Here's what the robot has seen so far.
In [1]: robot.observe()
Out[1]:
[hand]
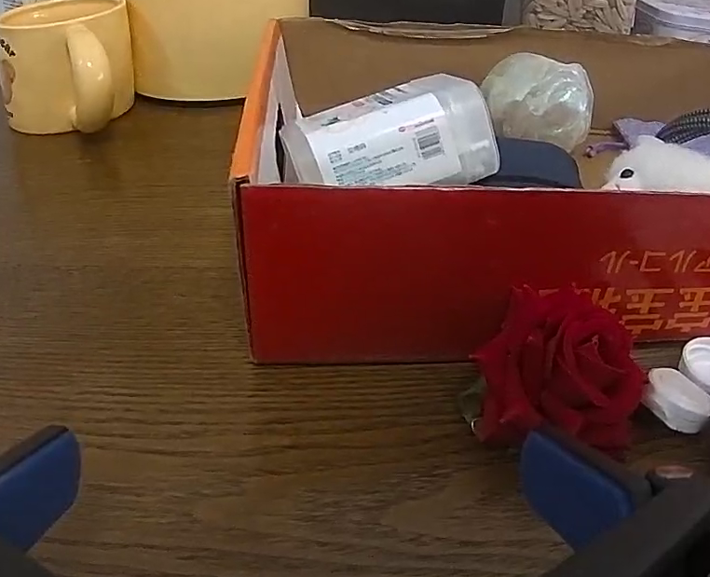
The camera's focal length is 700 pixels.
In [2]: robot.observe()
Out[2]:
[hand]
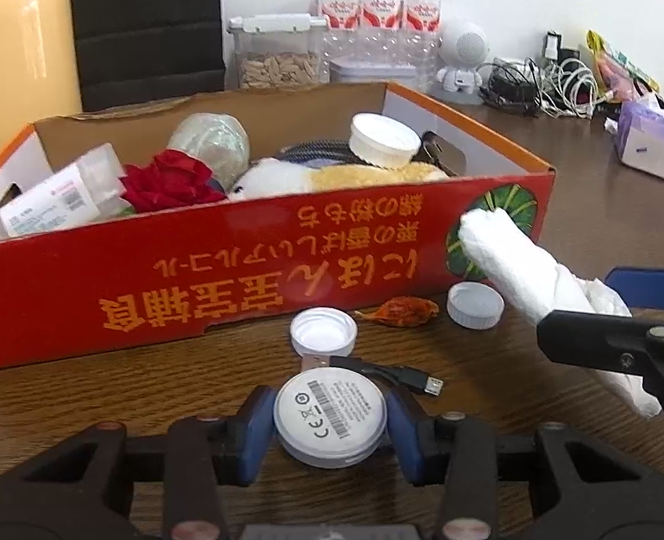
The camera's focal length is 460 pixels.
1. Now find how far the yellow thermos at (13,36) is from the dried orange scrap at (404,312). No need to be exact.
about 42 centimeters
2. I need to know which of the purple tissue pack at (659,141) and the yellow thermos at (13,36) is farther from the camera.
the purple tissue pack
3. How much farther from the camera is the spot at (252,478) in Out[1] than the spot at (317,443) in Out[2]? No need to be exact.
6 centimeters
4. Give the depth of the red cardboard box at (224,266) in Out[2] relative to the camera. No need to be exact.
about 19 centimeters
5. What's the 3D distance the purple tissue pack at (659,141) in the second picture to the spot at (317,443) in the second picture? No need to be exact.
about 54 centimeters
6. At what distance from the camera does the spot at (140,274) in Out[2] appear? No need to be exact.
about 18 centimeters
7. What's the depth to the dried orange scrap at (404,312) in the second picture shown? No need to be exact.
about 22 centimeters
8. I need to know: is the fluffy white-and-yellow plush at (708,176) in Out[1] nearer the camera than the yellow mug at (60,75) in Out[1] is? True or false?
true
